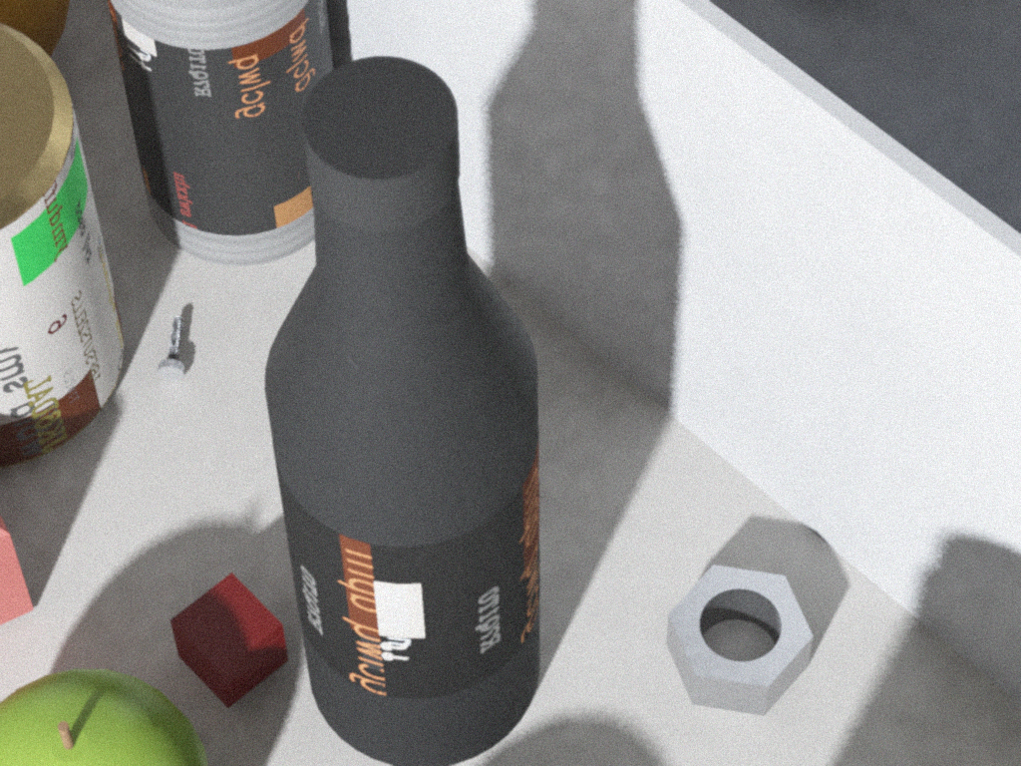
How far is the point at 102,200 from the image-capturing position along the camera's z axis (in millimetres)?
843

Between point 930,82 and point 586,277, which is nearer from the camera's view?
point 586,277

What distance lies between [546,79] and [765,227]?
7.3cm

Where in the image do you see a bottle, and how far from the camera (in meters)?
(406,436), 0.621 meters

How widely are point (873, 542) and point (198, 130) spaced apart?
8.13 inches

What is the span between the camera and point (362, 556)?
656mm

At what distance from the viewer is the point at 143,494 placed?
2.596 ft

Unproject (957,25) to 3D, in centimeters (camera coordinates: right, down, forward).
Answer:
(13.2, -10.5, 87.0)

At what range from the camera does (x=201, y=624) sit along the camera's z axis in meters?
0.747

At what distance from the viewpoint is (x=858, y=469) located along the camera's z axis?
74.0 cm

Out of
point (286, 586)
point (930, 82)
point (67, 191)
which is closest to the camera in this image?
point (67, 191)

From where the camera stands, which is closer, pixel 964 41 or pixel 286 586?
pixel 286 586

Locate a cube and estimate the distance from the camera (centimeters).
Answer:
(229,639), 74.5 centimeters

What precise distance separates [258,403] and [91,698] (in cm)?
13.1

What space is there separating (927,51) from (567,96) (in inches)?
6.87

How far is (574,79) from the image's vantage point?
2.368 ft

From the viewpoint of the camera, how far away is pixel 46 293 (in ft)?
2.432

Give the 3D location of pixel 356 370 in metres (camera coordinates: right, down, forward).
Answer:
(-0.032, -0.003, 0.612)

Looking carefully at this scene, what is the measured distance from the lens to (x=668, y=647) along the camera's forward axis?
763 mm
